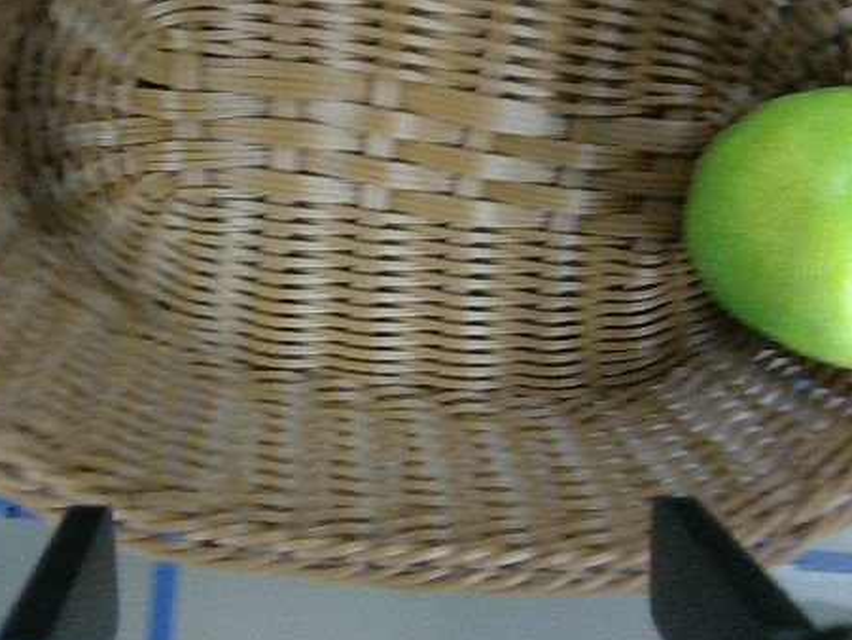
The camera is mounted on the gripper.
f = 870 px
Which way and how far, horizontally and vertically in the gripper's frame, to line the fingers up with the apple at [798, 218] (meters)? 0.123 m right, then 0.047 m up
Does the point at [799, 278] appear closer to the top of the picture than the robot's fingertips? yes
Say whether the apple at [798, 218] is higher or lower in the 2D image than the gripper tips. higher
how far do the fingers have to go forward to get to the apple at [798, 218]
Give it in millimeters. 87 mm
